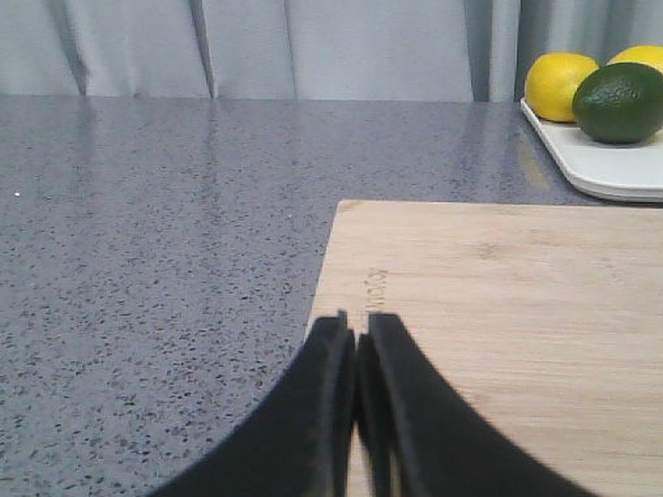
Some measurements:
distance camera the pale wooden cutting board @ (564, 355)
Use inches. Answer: The pale wooden cutting board @ (564, 355) sits about 9.5 in away.
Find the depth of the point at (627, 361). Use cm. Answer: 23.8 cm or so.
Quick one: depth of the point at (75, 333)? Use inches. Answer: The point at (75, 333) sits about 11.3 in away.
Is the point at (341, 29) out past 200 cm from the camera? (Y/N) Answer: N.
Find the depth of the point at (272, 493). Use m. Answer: Depth: 0.065 m.
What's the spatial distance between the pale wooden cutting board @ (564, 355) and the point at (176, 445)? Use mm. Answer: approx 143 mm
